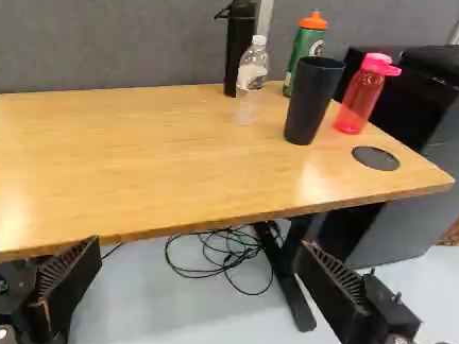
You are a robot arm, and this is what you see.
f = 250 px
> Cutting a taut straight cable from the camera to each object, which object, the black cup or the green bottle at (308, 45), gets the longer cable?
the green bottle
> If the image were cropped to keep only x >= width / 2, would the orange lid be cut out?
no
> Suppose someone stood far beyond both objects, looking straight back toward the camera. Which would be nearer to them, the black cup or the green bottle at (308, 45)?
the green bottle
